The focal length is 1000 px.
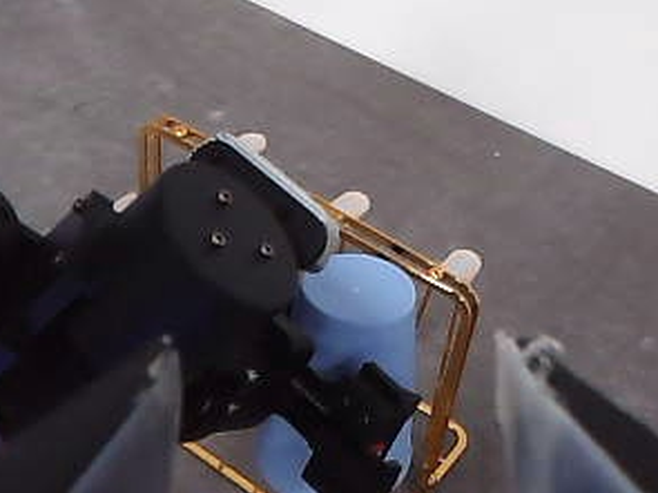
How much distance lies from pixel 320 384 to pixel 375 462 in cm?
3.5

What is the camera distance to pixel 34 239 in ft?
1.182

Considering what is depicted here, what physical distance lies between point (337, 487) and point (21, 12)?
72.5 centimetres

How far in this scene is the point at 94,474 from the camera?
0.311 feet

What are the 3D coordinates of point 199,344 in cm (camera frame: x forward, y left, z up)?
(32.7, 4.1, -3.1)

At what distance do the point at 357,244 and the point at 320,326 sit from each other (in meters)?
0.147

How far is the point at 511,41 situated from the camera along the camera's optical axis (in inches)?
35.41

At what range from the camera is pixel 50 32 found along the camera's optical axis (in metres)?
0.951

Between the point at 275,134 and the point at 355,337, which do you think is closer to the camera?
the point at 355,337

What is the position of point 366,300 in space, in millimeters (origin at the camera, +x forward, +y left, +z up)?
(408, -15, -22)

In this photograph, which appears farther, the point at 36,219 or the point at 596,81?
the point at 596,81

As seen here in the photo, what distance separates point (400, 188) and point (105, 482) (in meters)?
0.755

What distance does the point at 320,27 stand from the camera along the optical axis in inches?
40.07

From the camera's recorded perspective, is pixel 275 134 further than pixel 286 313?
Yes

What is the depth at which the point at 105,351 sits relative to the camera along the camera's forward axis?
0.332 m

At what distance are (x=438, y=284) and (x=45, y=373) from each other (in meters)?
0.237

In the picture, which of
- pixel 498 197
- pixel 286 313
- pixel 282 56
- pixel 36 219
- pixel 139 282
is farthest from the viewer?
pixel 282 56

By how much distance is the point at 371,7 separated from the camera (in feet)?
3.183

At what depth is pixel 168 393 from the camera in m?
0.119

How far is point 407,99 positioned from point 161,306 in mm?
662

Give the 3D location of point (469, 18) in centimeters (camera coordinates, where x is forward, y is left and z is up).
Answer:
(91.2, -13.0, 21.0)

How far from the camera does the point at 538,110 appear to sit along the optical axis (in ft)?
3.019

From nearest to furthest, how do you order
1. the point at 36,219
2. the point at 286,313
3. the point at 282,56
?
the point at 286,313
the point at 36,219
the point at 282,56
